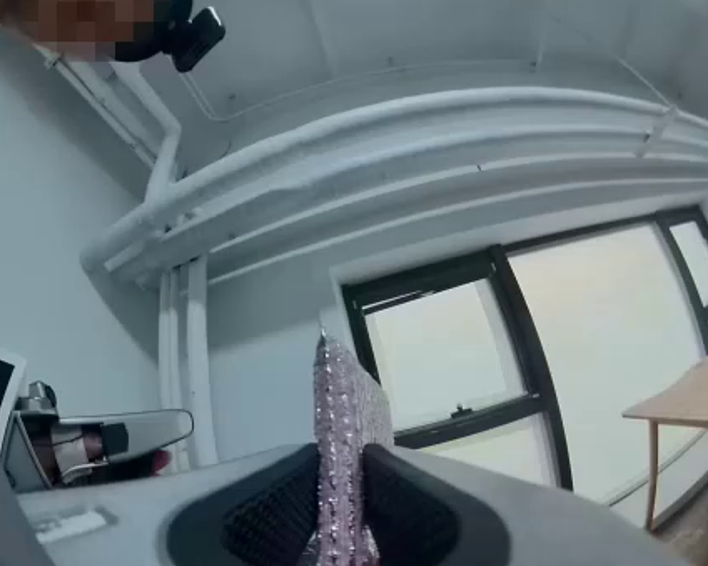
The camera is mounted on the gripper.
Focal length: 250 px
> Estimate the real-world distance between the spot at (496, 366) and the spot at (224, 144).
about 2.288 m
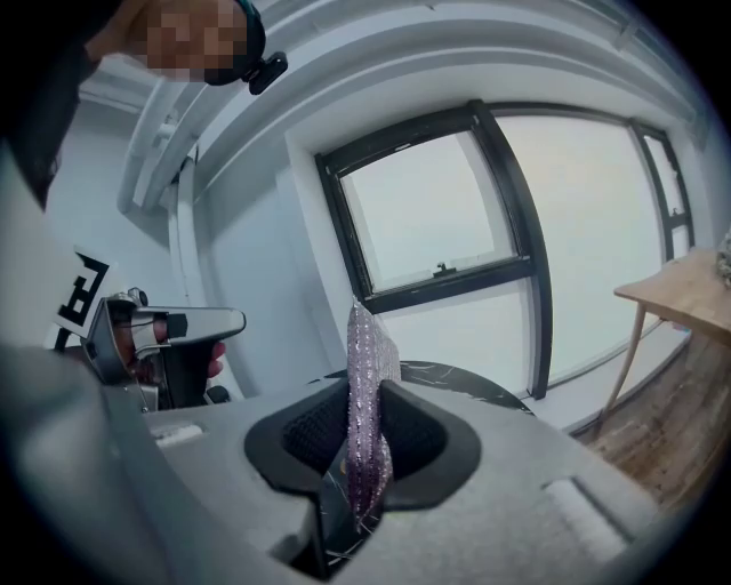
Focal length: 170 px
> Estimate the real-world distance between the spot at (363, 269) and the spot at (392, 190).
about 0.451 m
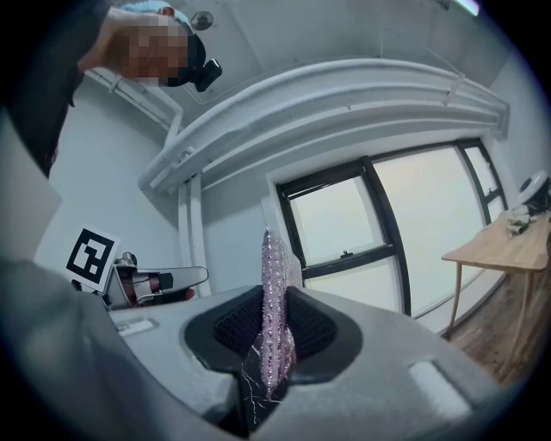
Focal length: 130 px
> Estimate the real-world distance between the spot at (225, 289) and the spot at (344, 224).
about 1.245 m
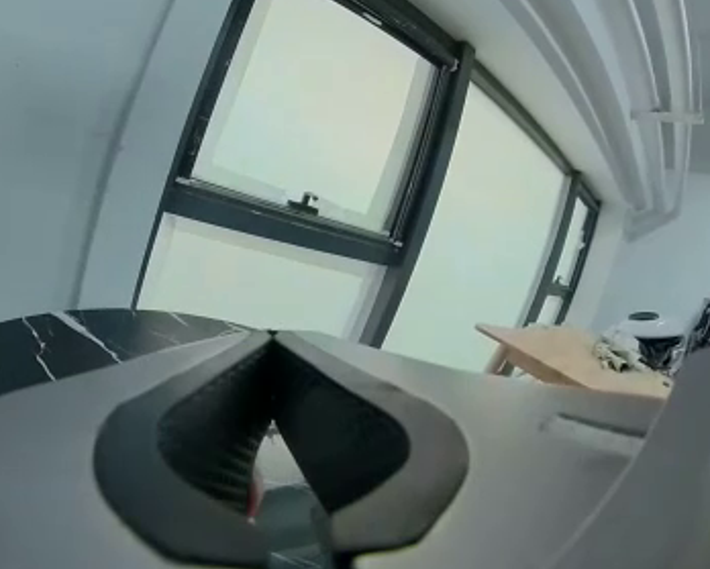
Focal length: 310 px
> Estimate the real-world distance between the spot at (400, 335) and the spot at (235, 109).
about 1.242 m
